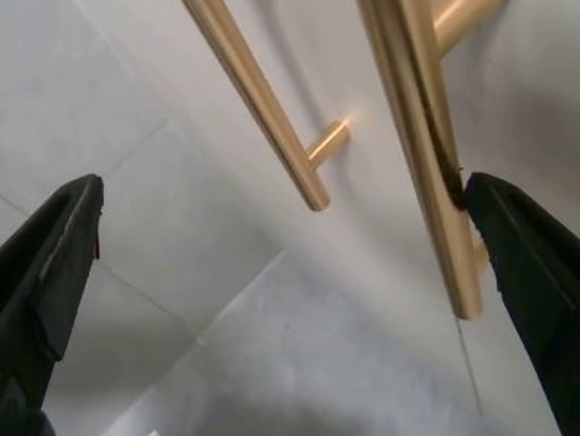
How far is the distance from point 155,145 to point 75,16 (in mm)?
186

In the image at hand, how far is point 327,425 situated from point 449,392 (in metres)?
0.18

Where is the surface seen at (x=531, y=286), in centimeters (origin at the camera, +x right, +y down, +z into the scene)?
(4.8, 1.3, 9.9)

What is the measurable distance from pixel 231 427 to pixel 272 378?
4.06 inches

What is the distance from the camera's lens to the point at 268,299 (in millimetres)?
845

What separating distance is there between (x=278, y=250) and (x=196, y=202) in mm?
217

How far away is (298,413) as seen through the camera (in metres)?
0.74

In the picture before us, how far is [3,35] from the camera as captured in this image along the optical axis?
452 millimetres

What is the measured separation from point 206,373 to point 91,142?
46.6 centimetres

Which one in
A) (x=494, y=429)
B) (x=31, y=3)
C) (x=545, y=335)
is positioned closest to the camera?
(x=545, y=335)

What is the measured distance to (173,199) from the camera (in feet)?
2.21

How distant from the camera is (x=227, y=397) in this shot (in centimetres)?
80.0

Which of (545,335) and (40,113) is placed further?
(40,113)

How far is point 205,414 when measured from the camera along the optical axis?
0.81 metres

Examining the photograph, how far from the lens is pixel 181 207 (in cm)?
69.0

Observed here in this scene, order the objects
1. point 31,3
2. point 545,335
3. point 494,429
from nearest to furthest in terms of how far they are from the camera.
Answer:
point 545,335, point 31,3, point 494,429

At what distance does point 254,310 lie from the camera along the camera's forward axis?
0.85 metres

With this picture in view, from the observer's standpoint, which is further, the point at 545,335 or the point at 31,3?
the point at 31,3

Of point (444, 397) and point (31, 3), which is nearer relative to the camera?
point (31, 3)

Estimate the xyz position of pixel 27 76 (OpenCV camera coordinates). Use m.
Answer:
(-0.283, -0.152, 0.485)

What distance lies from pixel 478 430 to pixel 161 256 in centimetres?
48.6

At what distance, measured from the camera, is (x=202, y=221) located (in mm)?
725

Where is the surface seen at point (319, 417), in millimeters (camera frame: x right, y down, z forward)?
(42, 295, 721)
